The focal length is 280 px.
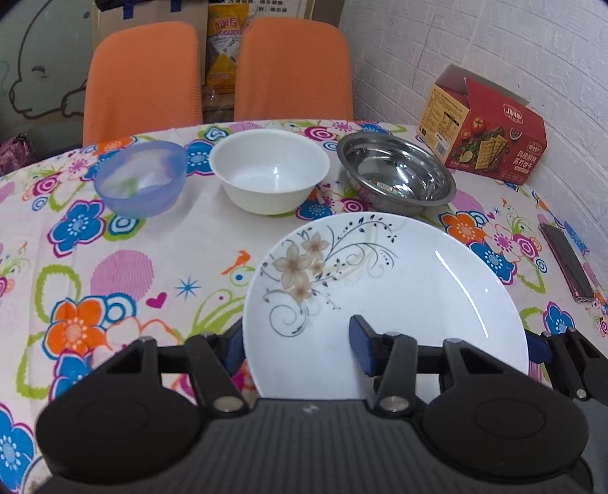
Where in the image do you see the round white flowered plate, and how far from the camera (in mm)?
(395, 289), 183 mm

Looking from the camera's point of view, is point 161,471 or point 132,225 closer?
point 161,471

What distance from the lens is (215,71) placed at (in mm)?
879

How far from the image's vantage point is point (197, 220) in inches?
9.92

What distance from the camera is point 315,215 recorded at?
283 millimetres

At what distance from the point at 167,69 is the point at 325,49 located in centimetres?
47.2

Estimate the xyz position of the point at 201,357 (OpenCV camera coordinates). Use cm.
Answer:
(-3.6, 3.3, 8.1)

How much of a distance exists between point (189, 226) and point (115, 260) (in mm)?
77

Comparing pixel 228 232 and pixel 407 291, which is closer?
pixel 407 291

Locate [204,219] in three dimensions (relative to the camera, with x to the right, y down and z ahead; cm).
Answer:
(-10.4, -3.2, 25.5)

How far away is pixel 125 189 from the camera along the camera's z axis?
0.845ft

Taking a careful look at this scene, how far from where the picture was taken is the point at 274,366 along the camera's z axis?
0.13 m

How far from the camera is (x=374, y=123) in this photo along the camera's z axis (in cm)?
47.2

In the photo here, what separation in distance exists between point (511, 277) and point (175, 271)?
35.7 centimetres

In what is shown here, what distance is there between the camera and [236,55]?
0.88 meters

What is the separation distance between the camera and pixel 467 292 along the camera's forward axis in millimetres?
175

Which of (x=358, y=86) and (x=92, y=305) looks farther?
(x=358, y=86)

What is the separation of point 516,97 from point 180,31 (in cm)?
81.1
